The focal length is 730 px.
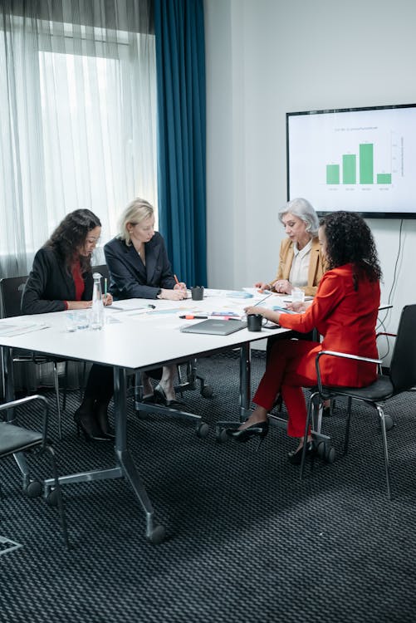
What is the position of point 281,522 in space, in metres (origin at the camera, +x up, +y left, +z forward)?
(-0.88, -0.30, 3.02)

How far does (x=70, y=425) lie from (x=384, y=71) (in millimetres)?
3161

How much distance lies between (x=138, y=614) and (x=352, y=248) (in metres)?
1.81

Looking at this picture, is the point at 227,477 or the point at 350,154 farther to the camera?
the point at 350,154

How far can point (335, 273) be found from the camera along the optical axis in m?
3.30

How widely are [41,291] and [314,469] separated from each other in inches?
69.3

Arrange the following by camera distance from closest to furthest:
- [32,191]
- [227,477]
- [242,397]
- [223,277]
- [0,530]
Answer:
1. [0,530]
2. [227,477]
3. [242,397]
4. [32,191]
5. [223,277]

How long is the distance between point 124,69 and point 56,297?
2140 mm

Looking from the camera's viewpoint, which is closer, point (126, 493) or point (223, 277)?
point (126, 493)

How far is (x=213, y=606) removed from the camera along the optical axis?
242 cm

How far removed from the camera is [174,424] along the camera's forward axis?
4.25m

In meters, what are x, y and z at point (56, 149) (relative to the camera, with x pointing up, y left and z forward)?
(1.12, 1.05, 5.00)

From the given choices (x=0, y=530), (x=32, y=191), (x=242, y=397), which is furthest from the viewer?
(x=32, y=191)

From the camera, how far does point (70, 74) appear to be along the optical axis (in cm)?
506

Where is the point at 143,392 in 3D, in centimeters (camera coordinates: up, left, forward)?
(-50, 40, 452)

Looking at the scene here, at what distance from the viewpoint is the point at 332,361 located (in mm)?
3307

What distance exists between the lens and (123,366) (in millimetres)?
2787

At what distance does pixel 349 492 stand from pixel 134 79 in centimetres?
357

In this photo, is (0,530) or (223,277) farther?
(223,277)

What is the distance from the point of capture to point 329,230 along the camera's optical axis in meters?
3.37

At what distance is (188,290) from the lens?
483 centimetres

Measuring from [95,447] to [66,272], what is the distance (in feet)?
3.26

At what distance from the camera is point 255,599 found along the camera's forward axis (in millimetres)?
2461
